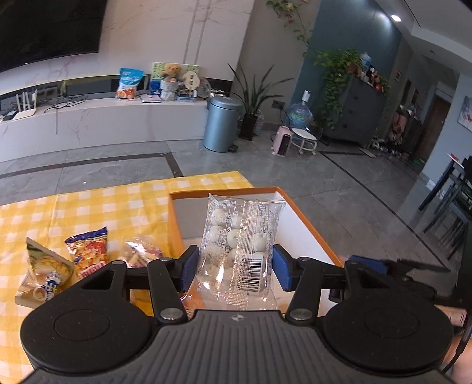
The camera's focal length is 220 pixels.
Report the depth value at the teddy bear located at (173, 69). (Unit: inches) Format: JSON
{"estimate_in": 56.9}
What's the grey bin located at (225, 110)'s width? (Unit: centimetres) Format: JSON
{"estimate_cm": 22.5}
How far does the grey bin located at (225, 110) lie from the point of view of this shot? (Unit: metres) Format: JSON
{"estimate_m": 1.471}
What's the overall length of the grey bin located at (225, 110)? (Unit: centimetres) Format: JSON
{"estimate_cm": 42.3}
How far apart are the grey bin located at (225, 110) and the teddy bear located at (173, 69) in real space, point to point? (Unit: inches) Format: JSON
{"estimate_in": 21.6}
